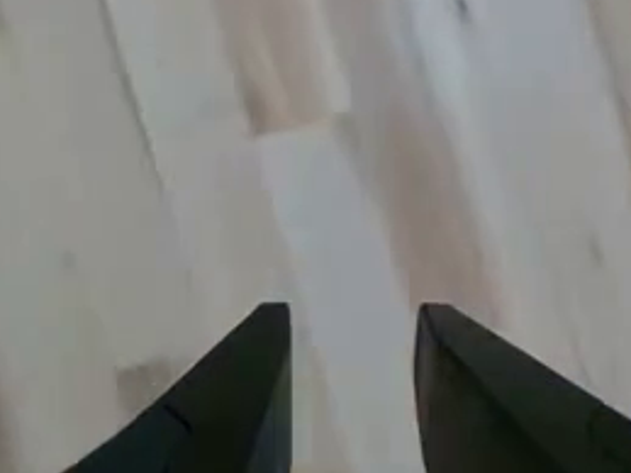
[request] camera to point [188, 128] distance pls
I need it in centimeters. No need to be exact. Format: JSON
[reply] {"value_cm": 33}
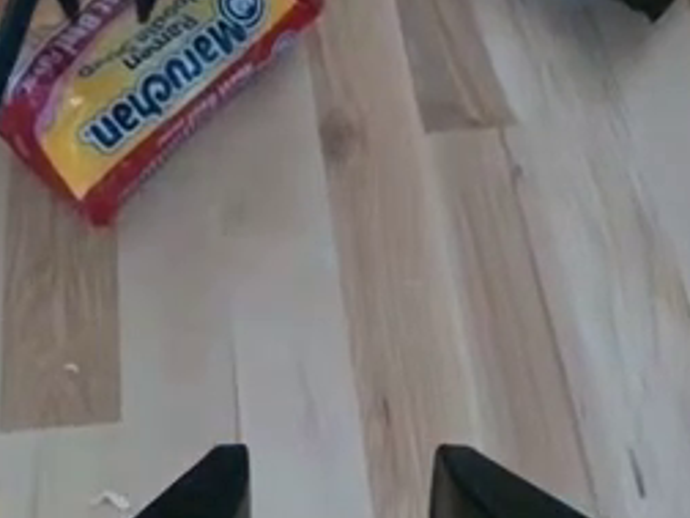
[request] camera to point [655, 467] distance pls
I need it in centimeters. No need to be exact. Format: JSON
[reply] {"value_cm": 32}
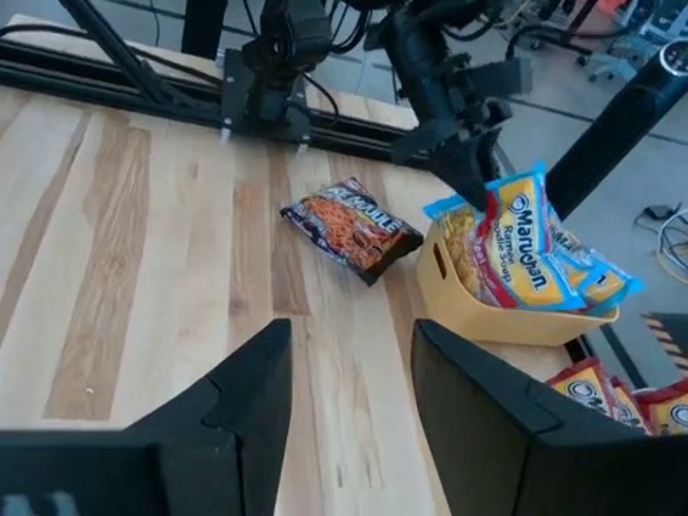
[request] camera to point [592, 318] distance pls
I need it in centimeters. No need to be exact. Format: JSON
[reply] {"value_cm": 51}
